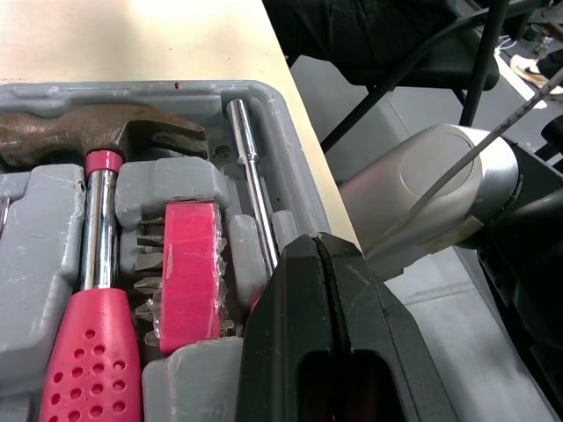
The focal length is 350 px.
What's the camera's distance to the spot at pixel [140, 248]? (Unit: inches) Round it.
Somewhere near 4 in.
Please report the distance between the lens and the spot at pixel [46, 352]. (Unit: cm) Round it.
The spot at pixel [46, 352] sits about 9 cm away.
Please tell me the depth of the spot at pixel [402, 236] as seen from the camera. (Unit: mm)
Its depth is about 255 mm.
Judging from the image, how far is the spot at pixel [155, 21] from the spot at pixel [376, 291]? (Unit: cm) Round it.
Approximately 21 cm.
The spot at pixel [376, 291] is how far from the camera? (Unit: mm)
Estimated at 69 mm.
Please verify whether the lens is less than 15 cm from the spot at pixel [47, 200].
Yep.
